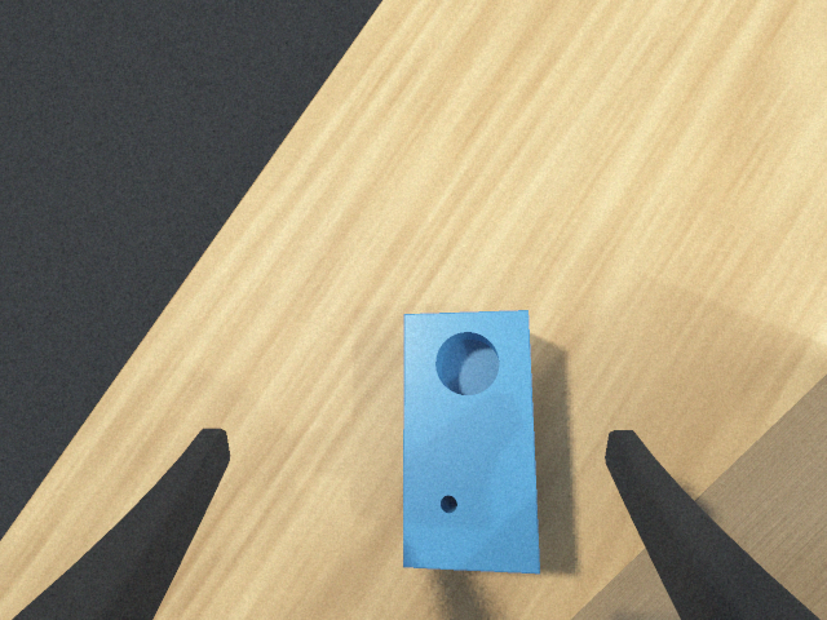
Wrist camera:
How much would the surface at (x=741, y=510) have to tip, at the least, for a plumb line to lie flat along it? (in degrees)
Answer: 0
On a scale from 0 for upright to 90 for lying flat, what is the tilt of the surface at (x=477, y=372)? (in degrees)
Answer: 90
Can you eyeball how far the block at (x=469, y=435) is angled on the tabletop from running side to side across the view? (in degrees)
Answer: 90
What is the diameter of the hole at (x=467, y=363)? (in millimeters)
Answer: 21
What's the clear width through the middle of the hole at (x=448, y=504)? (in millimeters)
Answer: 5
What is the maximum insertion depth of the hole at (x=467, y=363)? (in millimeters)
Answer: 17
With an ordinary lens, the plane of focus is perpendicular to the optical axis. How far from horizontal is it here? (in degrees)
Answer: 15
